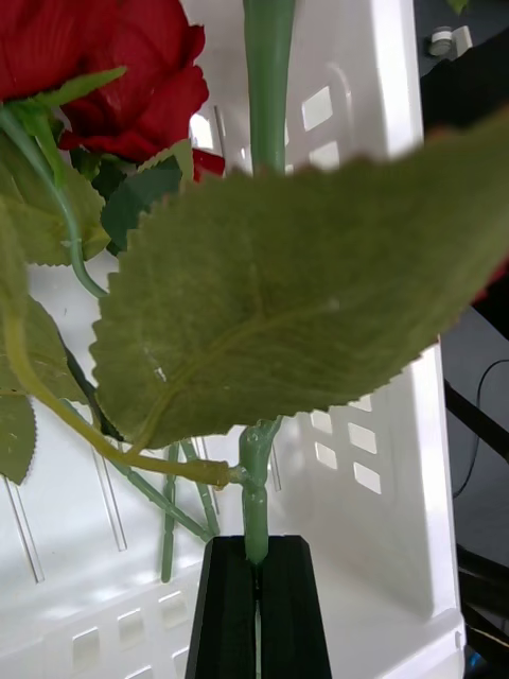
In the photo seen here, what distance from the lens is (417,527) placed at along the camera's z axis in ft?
0.70

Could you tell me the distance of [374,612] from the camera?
228mm

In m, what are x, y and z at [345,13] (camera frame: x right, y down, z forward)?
(0.042, -0.142, 0.179)

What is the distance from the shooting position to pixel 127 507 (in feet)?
0.82

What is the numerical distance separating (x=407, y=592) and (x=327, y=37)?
287mm

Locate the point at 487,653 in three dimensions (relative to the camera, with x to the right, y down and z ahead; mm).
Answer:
(298, 391, 517)

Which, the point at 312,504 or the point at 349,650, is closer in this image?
the point at 349,650

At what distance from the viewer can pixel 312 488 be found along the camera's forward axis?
0.962ft

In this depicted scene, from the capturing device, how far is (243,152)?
256 millimetres

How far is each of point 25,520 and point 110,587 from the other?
2.66 inches

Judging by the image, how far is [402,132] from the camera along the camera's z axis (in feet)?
0.59

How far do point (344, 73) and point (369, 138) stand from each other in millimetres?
33

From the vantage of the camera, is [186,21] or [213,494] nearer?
[186,21]

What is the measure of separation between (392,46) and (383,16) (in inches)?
0.45

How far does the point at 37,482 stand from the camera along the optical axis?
0.23 meters

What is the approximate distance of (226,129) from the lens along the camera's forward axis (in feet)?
0.83

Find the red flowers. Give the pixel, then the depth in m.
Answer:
(117, 64), 0.162 m

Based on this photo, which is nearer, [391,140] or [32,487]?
[391,140]
